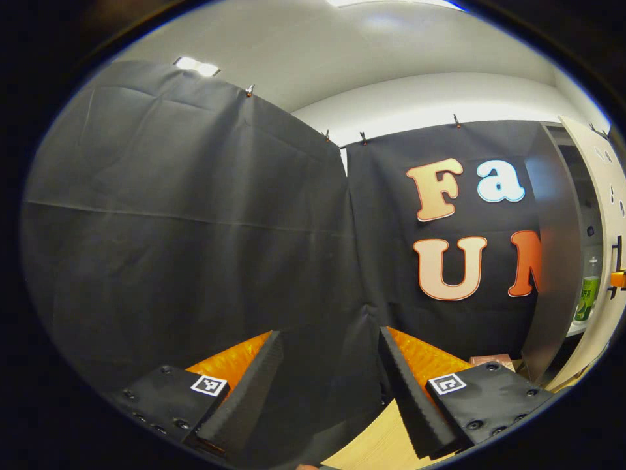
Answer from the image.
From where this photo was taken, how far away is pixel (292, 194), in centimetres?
76.3 cm
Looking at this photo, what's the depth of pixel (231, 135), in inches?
22.1 in
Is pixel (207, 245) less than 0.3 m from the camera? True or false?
false
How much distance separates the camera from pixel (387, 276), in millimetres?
973 mm
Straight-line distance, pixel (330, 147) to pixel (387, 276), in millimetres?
835 mm
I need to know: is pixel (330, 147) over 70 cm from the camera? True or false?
true
